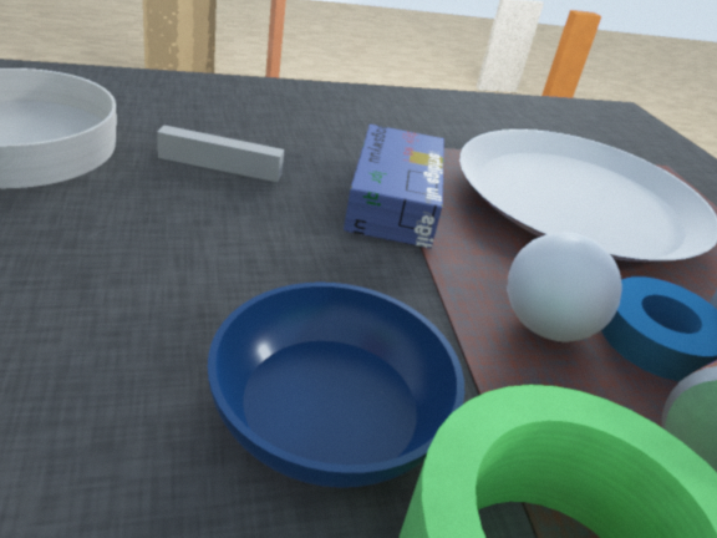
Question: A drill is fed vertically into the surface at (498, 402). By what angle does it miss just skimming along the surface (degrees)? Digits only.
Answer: 90

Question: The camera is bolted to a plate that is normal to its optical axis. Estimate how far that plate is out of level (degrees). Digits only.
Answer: 54

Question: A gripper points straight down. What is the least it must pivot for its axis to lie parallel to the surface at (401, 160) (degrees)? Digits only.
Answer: 90

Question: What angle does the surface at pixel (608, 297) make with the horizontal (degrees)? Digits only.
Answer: 64

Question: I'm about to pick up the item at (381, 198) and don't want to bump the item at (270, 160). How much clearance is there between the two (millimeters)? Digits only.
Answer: 54

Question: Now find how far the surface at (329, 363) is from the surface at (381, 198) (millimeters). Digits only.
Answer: 121

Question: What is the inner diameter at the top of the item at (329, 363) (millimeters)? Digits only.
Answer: 100

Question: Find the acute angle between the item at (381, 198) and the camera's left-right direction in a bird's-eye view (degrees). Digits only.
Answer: 83

